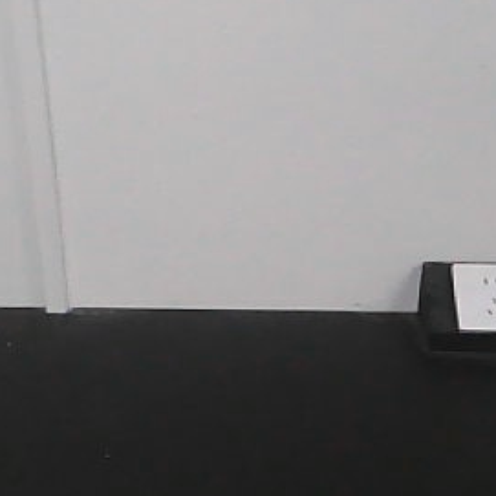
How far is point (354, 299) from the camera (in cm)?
107.7
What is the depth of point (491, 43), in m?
0.946
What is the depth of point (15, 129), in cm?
99.8
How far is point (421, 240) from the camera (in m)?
1.038
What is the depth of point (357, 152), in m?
0.999
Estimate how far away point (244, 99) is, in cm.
98.1
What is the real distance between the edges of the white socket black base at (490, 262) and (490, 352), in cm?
10.4
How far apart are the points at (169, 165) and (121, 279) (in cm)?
15.7
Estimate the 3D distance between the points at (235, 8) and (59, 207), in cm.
30.0
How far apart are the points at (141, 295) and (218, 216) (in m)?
0.139
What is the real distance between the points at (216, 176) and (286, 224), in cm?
9.8
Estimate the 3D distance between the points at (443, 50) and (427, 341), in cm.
31.7
